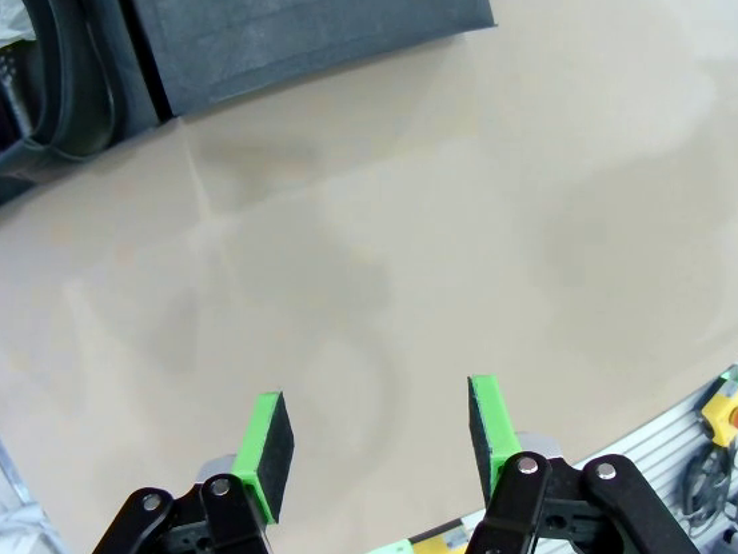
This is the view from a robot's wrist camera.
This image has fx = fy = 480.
The scene depth at the spot at pixel x=215, y=88 is 10.2 inches.
From the spot at pixel x=737, y=191 to the spot at pixel x=12, y=147 it is 24.0 inches.
Taking the spot at pixel x=670, y=52 as the reference, the spot at pixel x=714, y=317 is farther away by 2.3 inches.
